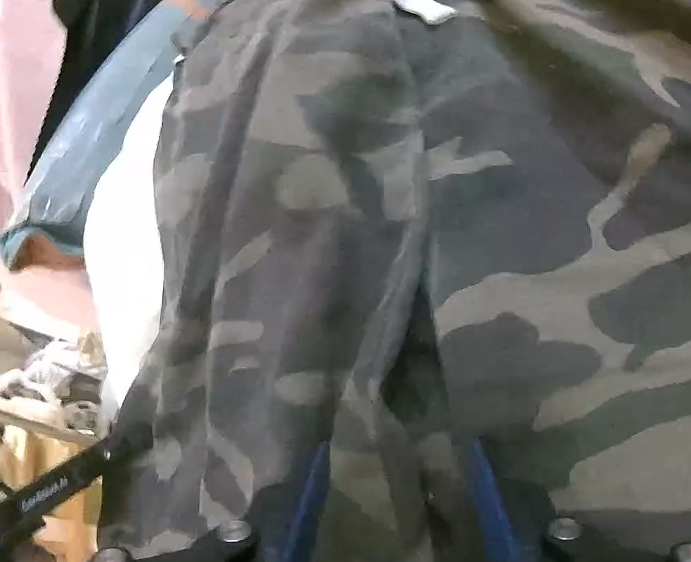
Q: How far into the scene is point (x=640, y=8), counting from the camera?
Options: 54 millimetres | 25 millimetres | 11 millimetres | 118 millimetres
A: 118 millimetres
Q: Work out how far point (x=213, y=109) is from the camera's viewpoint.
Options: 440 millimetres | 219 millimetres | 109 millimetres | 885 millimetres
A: 219 millimetres
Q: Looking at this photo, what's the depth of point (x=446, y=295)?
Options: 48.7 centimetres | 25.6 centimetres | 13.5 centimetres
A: 13.5 centimetres
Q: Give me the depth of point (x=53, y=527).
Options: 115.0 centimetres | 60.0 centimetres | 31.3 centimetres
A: 115.0 centimetres
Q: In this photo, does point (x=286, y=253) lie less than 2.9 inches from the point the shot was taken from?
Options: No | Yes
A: No
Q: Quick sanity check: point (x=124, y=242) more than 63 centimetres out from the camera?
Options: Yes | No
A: No
